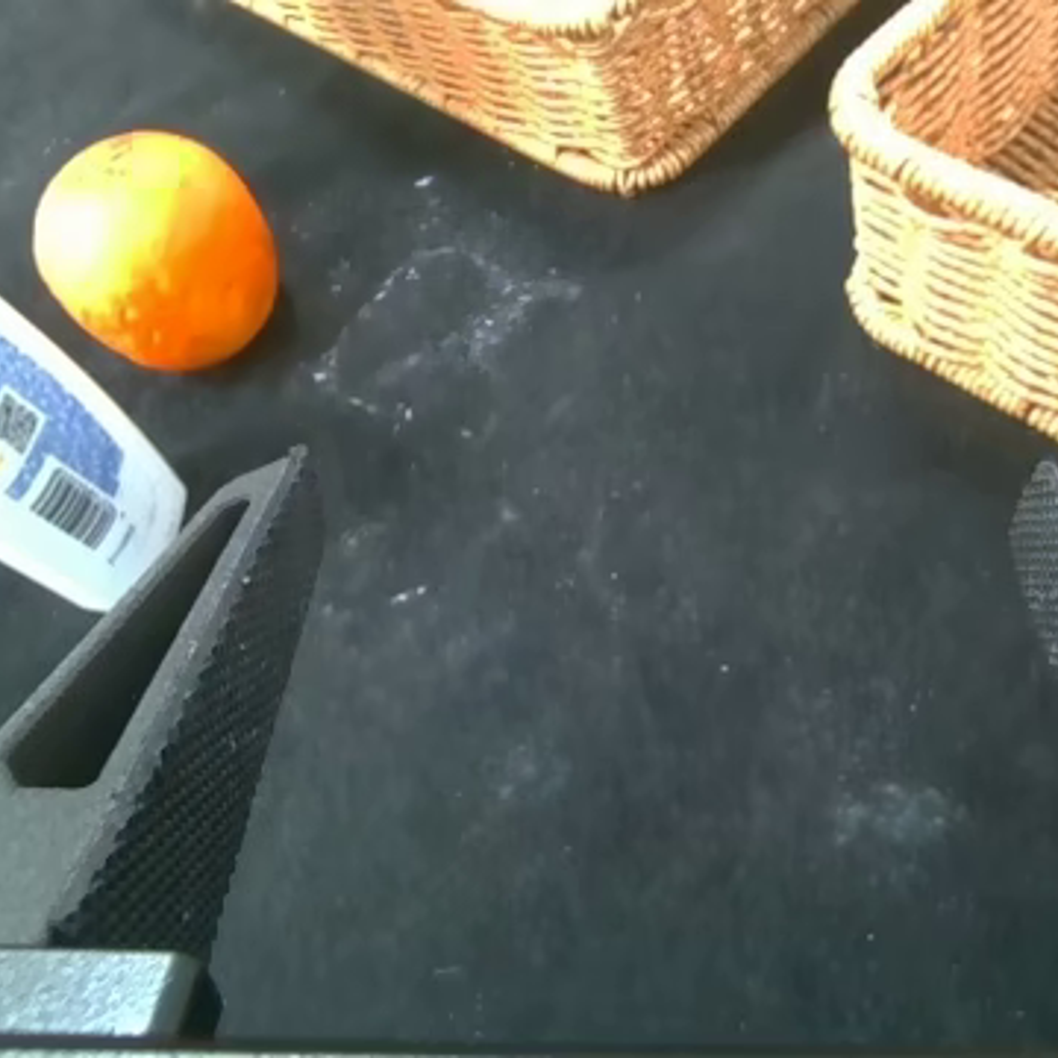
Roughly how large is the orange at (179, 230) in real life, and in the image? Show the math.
Actual size ≈ 7.1 cm
Opposite edges: (83, 327), (237, 173)
Size in pixels = √((237 - 83)² + (327 - 173)²) = 218 px
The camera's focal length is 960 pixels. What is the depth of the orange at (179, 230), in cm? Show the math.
Depth = focal length × actual size / size in pixels = 960 × 7.1 / 218 = 31.3 cm
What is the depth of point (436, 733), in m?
0.248
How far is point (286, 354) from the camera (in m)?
0.339
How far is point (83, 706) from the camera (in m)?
0.088
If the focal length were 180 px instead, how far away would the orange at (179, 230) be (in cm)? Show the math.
Depth = focal length × actual size / size in pixels = 180 × 7.1 / 218 = 5.9 cm
